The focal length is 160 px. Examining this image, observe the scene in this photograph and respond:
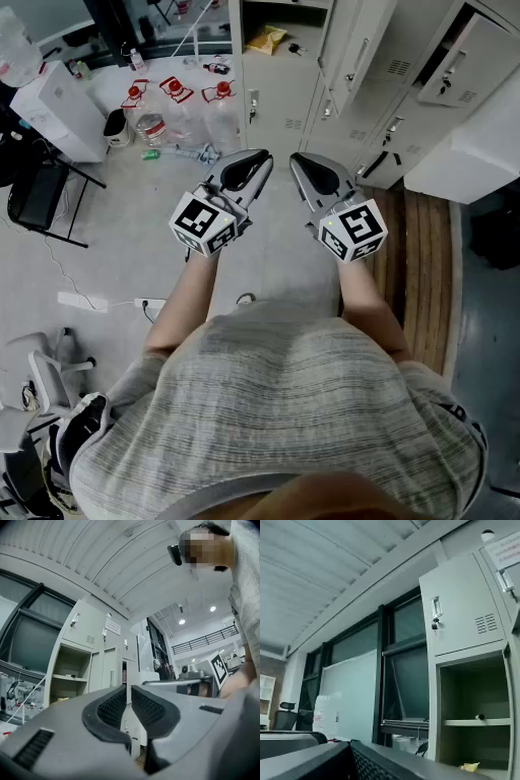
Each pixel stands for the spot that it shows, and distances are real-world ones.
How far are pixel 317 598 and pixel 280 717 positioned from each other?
220.3cm

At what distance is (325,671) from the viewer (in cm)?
282.7

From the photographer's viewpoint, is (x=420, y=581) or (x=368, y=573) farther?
(x=368, y=573)

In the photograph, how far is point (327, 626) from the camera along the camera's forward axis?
2.630 metres

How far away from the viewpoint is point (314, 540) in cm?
148.3

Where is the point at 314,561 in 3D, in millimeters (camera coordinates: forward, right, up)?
(1733, -910, 1154)

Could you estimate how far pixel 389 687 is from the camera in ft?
5.748

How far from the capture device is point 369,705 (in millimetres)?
1823

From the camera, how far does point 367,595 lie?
2030mm

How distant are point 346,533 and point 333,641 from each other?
202.8 cm

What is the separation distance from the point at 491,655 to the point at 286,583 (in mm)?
2529

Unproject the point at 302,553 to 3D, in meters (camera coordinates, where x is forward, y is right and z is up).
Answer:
(1.587, -1.001, 1.217)

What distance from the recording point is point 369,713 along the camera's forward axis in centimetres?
178.4

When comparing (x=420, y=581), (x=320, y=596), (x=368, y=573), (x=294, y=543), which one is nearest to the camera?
(x=420, y=581)

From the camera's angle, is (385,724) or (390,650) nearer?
(385,724)

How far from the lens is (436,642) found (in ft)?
2.155

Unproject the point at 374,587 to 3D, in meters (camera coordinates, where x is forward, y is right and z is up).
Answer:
(1.969, -0.180, 0.794)

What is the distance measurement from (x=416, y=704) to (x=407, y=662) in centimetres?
45.2

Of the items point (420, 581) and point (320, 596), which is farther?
point (320, 596)

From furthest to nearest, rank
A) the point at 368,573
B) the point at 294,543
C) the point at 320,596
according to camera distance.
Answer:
the point at 320,596 > the point at 368,573 > the point at 294,543

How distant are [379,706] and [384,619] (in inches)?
43.72

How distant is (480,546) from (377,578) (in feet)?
4.709

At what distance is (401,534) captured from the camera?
5.270 feet
